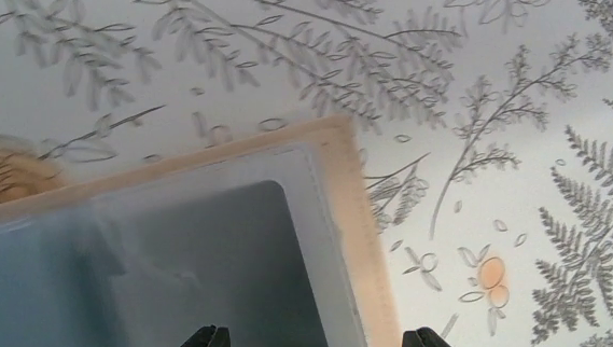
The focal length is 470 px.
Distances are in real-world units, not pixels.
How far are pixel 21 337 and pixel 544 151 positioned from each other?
0.188 m

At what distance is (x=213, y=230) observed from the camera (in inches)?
5.05

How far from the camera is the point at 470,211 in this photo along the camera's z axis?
0.171 metres

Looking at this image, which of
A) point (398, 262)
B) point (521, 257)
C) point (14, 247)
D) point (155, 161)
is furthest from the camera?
point (521, 257)

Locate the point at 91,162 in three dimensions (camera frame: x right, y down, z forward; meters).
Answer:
(-0.056, -0.003, 0.120)

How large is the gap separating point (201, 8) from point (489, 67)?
0.109m

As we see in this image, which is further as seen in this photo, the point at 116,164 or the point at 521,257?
the point at 521,257

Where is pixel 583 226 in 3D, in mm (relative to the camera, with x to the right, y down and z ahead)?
(118, 23, 196)

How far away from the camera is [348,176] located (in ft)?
0.473

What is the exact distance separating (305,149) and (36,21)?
0.254 ft

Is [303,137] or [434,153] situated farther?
[434,153]

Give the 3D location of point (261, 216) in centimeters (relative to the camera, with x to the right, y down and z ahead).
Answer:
(-1.3, 1.2, 13.4)

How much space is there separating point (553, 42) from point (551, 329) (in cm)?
11.8

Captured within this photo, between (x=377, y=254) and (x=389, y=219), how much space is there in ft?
0.045

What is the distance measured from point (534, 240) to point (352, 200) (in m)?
0.088

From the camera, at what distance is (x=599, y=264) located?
0.199 metres

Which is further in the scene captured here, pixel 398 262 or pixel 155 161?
pixel 398 262

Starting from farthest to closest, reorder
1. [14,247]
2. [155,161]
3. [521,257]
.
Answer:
[521,257] > [155,161] > [14,247]

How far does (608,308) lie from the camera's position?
0.659 feet

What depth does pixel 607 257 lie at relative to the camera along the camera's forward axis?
20.2cm

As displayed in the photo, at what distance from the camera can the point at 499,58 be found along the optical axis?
0.180m

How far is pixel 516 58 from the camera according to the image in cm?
18.4

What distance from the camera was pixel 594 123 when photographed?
7.93 inches
